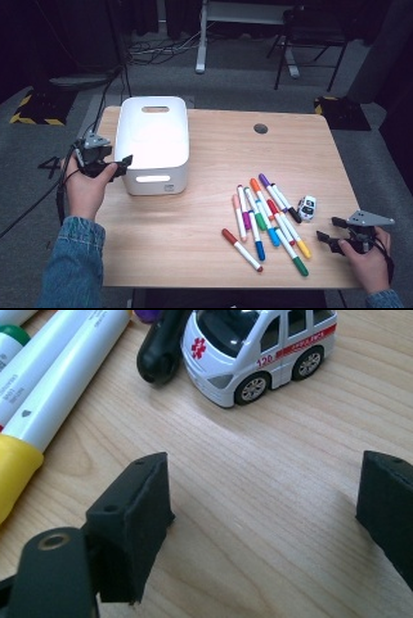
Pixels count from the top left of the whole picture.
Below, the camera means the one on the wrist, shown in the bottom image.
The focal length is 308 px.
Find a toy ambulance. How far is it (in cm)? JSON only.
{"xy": [260, 333], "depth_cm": 10.6}
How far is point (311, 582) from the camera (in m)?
0.096
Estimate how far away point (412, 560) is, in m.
0.067
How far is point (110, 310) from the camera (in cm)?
14.1
